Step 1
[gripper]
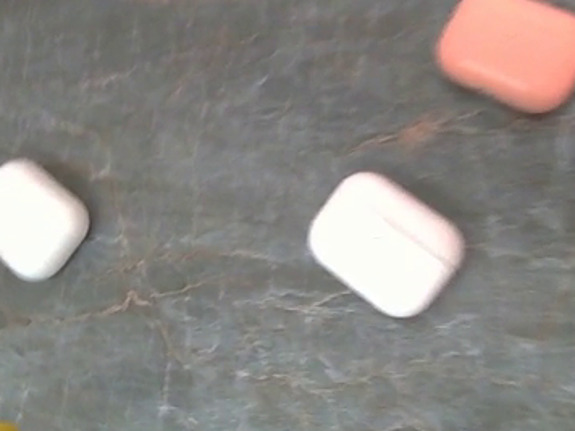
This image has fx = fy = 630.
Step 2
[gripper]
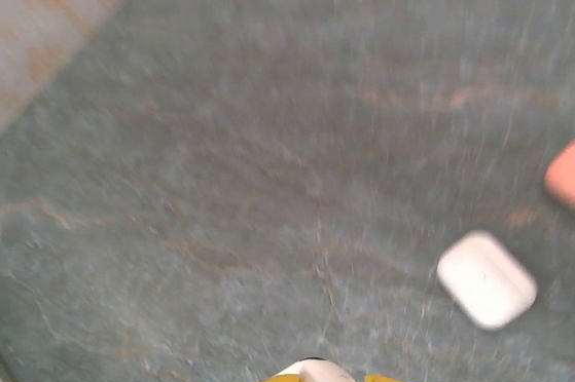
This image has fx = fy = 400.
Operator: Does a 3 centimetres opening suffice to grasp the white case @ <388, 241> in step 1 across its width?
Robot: No
